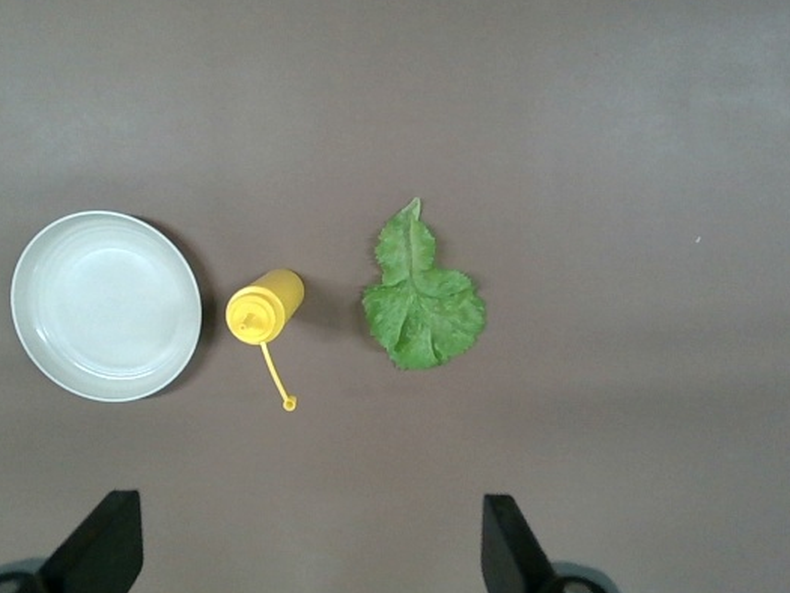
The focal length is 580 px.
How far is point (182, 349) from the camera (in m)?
0.599
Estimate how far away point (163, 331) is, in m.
0.608
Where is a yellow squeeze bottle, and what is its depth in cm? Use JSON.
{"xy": [259, 309], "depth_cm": 44.9}
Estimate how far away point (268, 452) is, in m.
0.634
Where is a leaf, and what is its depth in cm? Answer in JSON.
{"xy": [423, 312], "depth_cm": 58.2}
